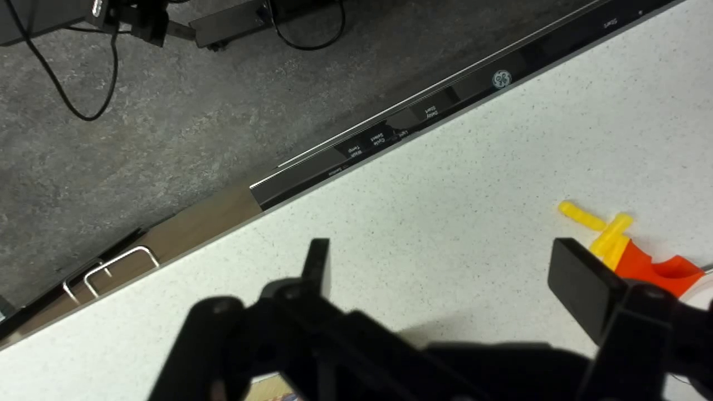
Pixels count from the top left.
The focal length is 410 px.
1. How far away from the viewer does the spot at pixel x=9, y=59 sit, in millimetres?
roughly 1165 millimetres
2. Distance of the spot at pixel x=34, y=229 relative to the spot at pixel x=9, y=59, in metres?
roughly 0.518 metres
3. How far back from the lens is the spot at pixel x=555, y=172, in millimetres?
roughly 426 millimetres
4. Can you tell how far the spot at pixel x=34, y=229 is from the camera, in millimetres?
roughly 1312 millimetres
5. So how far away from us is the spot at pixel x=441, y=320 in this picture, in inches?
roughly 18.5 inches
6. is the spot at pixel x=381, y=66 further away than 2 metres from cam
nope
